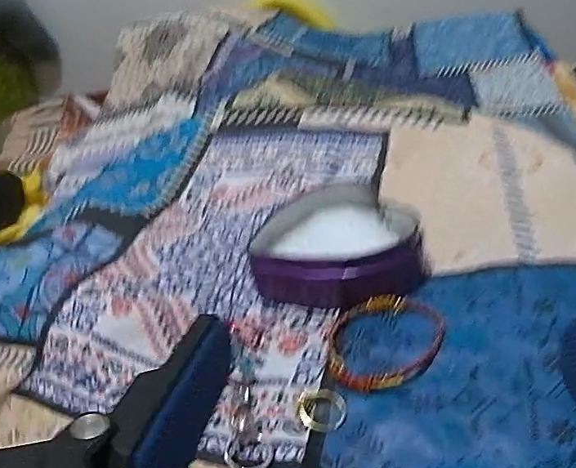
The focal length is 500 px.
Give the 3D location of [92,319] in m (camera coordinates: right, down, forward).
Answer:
(-0.114, 0.050, 0.275)

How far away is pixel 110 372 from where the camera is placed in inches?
10.03

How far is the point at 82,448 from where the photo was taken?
77 millimetres

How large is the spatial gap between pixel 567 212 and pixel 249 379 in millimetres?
233

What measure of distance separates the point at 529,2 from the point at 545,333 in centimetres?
151.1

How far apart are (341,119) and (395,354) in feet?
0.919

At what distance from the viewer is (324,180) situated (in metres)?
0.416

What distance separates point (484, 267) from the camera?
0.277 m

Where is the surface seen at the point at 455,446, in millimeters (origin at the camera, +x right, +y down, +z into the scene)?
(66, 90, 189)

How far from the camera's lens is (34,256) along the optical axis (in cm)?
32.7

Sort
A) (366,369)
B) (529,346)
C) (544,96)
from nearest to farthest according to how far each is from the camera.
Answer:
(529,346) → (366,369) → (544,96)

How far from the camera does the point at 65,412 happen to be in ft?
0.753

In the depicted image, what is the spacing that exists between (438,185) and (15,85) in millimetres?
1795

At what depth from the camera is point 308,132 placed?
45.9 cm

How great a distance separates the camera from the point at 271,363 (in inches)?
10.13

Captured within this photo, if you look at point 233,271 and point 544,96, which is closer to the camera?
point 233,271

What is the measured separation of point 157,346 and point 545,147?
1.131 ft

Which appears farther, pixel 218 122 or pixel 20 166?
pixel 20 166

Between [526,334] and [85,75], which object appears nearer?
[526,334]

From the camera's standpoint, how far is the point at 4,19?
1.489 metres

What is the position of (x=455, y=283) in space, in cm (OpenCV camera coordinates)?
(9.3, 2.9, 27.2)

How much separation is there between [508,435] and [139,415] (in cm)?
16.0

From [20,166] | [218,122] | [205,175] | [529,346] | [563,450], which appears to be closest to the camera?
[563,450]
